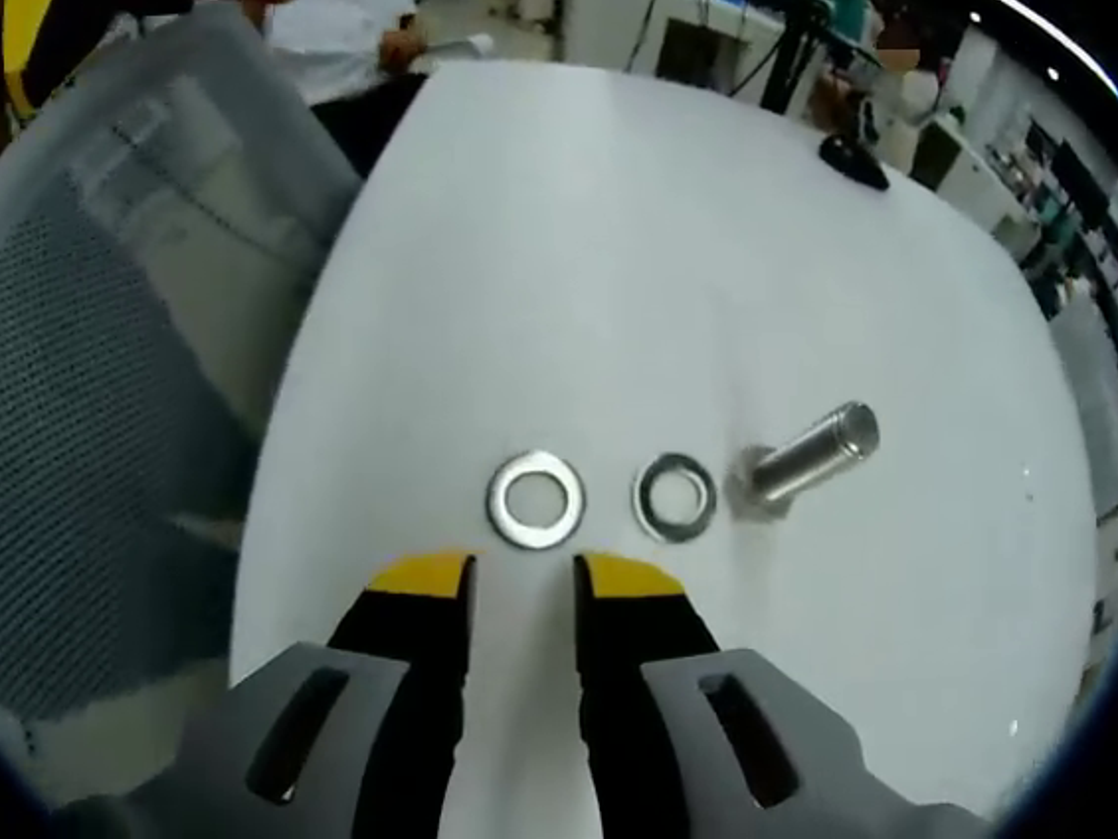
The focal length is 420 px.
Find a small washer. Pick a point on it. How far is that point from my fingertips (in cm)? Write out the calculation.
Where the fingertips would meet: at (524, 563), depth ≈ 12.5 cm
Small washer: at (527, 537), depth ≈ 13.9 cm
Ahead = object depth - fingertip depth = 13.9 - 12.5 = 1.4 cm
Right of the fingertips ≈ 0.1 cm
Down from the fingertips ≈ -0.4 cm
Straight-line distance = √(ahead² + right² + down²) = √(1.4² + 0.1² + (-0.4)²) = 1.5 cm
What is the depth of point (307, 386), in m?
0.166
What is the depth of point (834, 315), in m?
0.201
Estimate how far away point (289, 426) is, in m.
0.157
